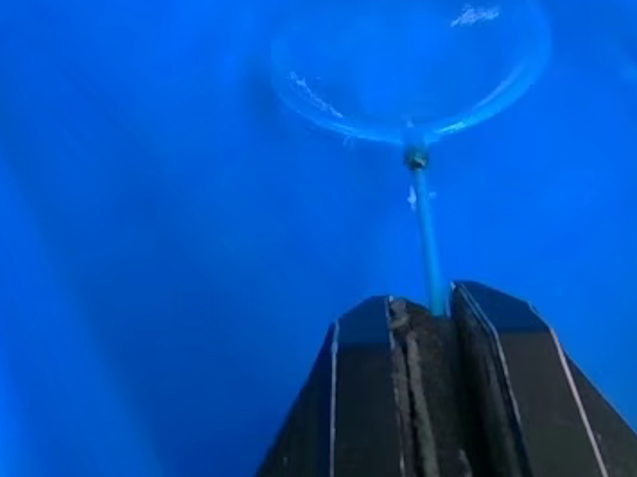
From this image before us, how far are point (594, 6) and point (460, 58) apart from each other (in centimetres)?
4.3

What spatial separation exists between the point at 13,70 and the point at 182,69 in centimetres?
4.2

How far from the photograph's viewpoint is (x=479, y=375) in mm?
68

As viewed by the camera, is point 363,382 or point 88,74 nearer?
point 363,382

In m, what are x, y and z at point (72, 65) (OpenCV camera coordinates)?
(-0.062, -0.044, 0.186)

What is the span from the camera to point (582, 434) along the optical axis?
0.196 feet

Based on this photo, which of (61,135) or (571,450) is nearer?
(571,450)

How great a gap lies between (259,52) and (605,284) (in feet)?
0.338

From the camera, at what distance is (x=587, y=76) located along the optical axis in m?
0.177

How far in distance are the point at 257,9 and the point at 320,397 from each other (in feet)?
0.475

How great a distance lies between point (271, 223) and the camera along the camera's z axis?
0.163m

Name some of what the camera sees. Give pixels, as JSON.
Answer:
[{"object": "thin blue handle", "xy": [429, 242]}]

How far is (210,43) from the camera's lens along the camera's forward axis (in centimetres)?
18.6

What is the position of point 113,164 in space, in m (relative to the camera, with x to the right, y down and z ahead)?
(-0.048, -0.018, 0.173)

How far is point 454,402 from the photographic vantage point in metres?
0.069

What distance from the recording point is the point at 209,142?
0.572ft

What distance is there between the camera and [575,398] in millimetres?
63

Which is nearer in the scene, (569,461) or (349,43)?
(569,461)
